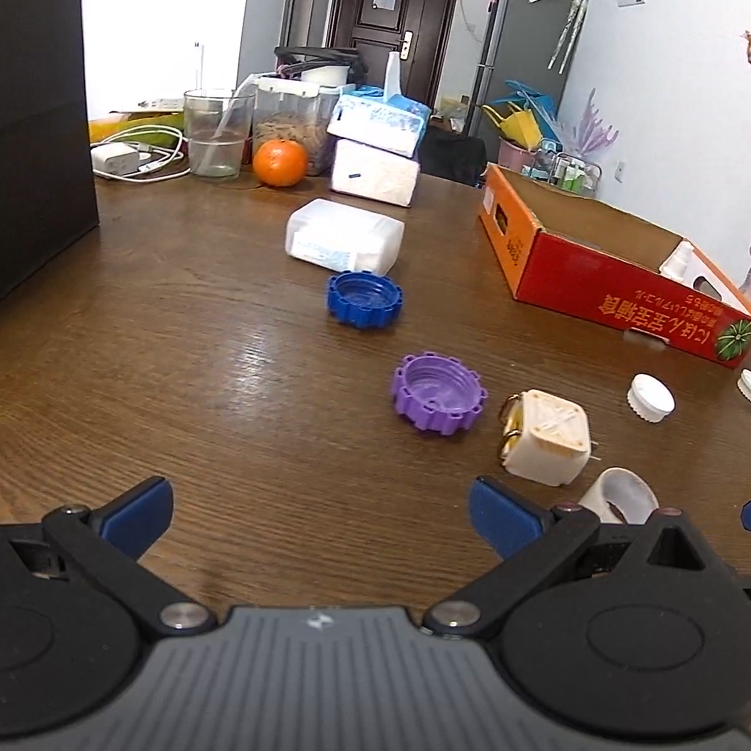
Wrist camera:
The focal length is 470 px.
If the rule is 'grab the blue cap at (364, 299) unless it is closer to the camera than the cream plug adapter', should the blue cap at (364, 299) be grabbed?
Yes

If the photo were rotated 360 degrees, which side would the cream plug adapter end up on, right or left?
Right

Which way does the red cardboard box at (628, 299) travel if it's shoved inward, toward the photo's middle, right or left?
Left

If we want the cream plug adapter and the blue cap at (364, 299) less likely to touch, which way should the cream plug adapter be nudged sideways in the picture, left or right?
Right

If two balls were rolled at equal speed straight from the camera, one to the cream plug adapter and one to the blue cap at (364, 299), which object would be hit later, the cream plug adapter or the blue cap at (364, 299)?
The blue cap

